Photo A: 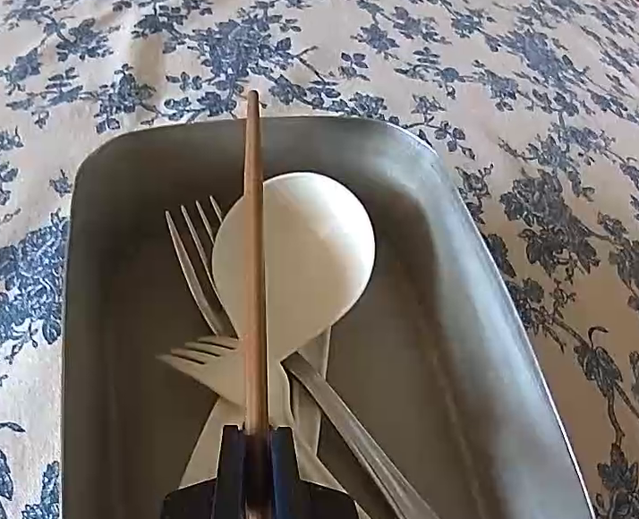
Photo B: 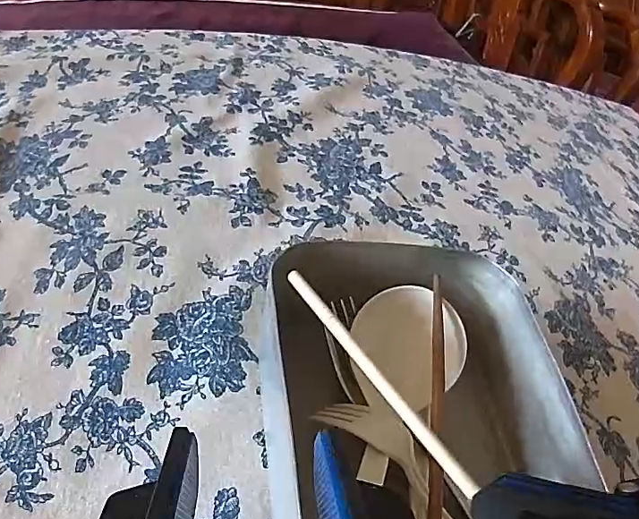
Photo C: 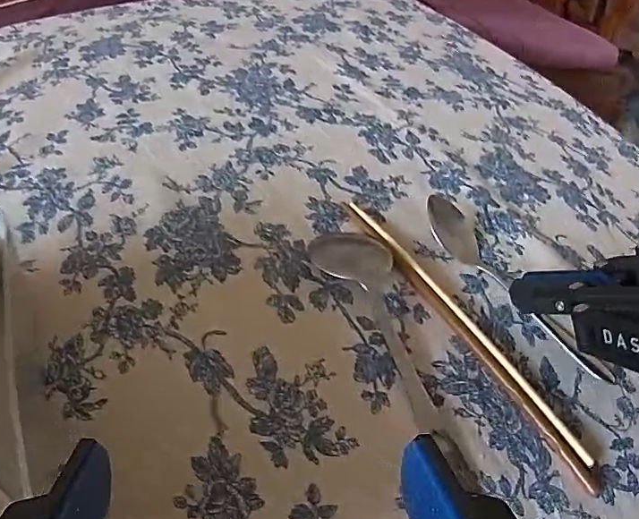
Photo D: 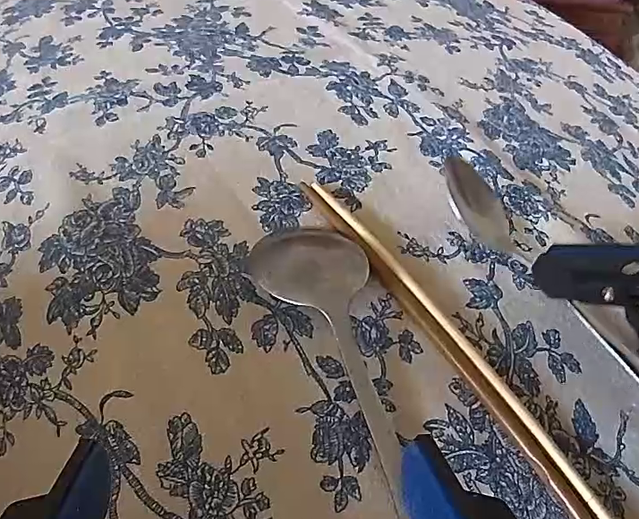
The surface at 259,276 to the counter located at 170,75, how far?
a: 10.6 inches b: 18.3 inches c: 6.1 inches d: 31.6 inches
c
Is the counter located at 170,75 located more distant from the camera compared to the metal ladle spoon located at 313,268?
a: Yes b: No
a
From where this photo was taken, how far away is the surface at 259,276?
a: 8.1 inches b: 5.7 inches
a
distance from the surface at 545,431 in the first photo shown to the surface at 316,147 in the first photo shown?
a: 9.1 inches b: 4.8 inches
b
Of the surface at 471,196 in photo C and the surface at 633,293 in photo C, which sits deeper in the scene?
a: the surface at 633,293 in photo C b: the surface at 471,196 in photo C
b
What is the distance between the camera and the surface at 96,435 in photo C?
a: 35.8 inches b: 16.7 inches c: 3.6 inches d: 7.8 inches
d
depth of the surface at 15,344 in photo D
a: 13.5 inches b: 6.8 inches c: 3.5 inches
b
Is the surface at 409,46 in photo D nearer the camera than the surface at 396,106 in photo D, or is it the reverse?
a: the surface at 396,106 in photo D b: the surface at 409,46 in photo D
a
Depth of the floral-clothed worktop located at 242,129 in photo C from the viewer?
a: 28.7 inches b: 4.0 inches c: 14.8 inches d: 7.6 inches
c
